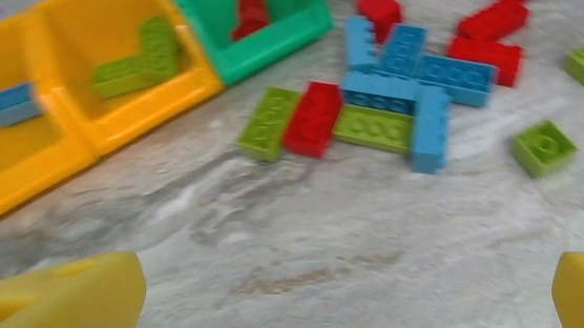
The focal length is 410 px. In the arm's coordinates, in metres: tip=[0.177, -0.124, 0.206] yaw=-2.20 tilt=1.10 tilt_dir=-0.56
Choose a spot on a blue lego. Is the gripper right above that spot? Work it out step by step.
Blue lego: pixel (19, 108)
Going straight down, the gripper lands: below the image
Error right in the image: about -0.353 m
Error up in the image: about 0.223 m
Image right, in the arm's axes = (cos(yaw), sin(yaw)) = (cos(-2.20), sin(-2.20)) = (-0.589, -0.808)
Image up, in the arm's axes = (-sin(yaw), cos(yaw)) = (0.808, -0.589)
Move = error right * image right + error up * image up = -0.353 * (-0.589, -0.808) + 0.223 * (0.808, -0.589) = (0.388, 0.154) m
New position = tip + move = (0.177, -0.124) + (0.388, 0.154) = (0.565, 0.030) m
Length of the move = sqrt(0.388^2 + 0.154^2) = 0.417 m
Lined up (within 0.02 m)? 0.417 >= 0.02, so no
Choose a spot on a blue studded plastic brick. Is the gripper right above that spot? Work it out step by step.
Blue studded plastic brick: pixel (467, 82)
Going straight down, the gripper lands: below the image
Error right in the image: about 0.077 m
Error up in the image: about 0.204 m
Image right, in the arm's axes = (cos(yaw), sin(yaw)) = (cos(-2.20), sin(-2.20)) = (-0.589, -0.808)
Image up, in the arm's axes = (-sin(yaw), cos(yaw)) = (0.808, -0.589)
Move = error right * image right + error up * image up = 0.077 * (-0.589, -0.808) + 0.204 * (0.808, -0.589) = (0.119, -0.182) m
New position = tip + move = (0.177, -0.124) + (0.119, -0.182) = (0.296, -0.306) m
Length of the move = sqrt(0.119^2 + (-0.182)^2) = 0.217 m
Lined up (within 0.02 m)? 0.217 >= 0.02, so no
